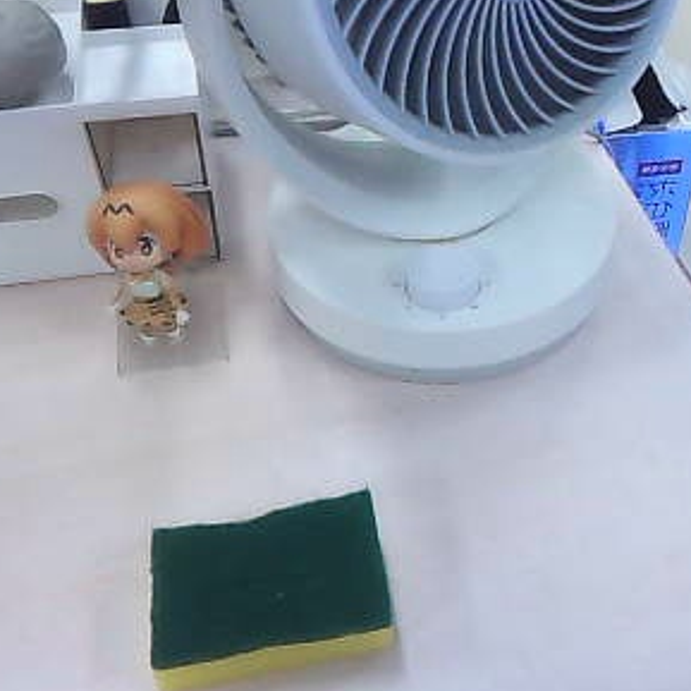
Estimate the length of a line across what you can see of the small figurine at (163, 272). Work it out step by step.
Physical size ≈ 8.1 cm
Edges: (131, 186), (183, 324)
Size in the image = √((183 - 131)² + (324 - 186)²) = 147 px
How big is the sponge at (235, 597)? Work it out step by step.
Physical size ≈ 10.1 cm
Edges: (151, 613), (384, 570)
Size in the image = √((384 - 151)² + (613 - 570)²) = 237 px
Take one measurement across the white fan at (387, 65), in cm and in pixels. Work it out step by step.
Physical size ≈ 21.3 cm
Edges: (199, 65), (644, 65)
Size in the image = 644 - 199 = 445 px
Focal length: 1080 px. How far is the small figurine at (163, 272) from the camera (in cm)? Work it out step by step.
Distance from the camera = focal length × physical size / size in the image = 1080 × 8.1 / 147 = 59.5 cm
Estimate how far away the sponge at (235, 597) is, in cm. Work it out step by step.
Distance from the camera = focal length × physical size / size in the image = 1080 × 10.1 / 237 = 46.0 cm
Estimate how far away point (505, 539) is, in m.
0.537
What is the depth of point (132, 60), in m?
0.609
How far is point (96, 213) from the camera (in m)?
0.565
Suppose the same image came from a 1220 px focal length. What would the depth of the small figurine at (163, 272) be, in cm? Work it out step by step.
Distance from the camera = focal length × physical size / size in the image = 1220 × 8.1 / 147 = 67.2 cm
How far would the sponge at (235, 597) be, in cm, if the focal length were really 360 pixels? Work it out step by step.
Distance from the camera = focal length × physical size / size in the image = 360 × 10.1 / 237 = 15.3 cm
